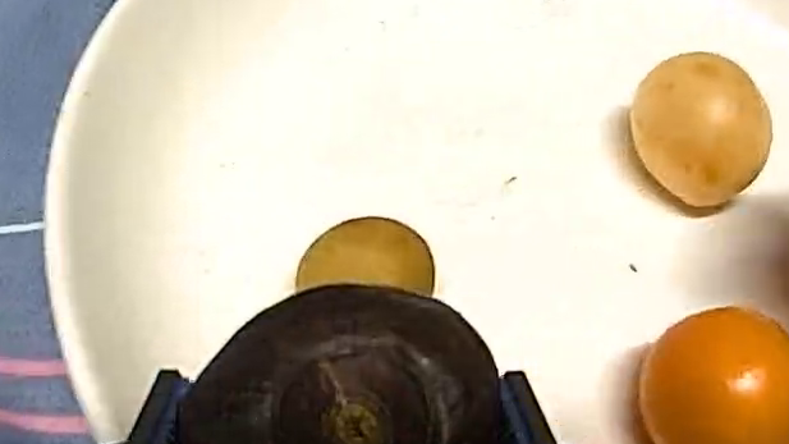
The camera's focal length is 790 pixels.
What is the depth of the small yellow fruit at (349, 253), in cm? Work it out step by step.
Real span ≈ 2.6 cm
Edges: (303, 252), (432, 257)
Span in the image = sqrt((432 - 303)^2 + (257 - 252)^2) = 129 px
Distance from the camera = focal length * real span / span in the image = 790 * 2.6 / 129 = 15.9 cm
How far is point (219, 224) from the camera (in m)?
0.175
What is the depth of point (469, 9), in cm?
23.2
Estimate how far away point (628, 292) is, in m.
0.180
